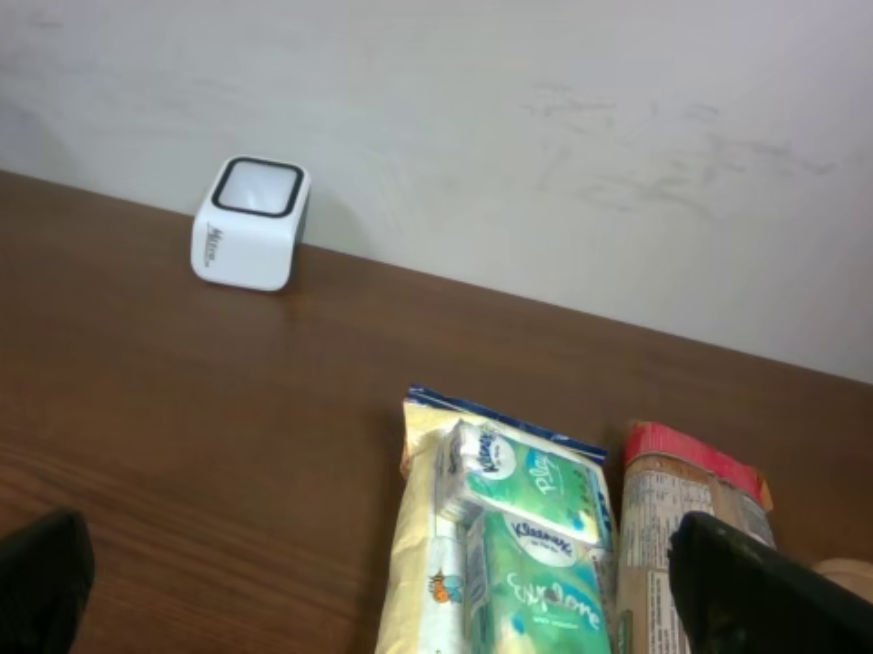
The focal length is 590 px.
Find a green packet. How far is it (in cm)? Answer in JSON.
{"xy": [535, 607], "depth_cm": 22.9}
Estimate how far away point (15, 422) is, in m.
0.35
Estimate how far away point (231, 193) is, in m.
0.55
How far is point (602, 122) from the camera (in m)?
0.53
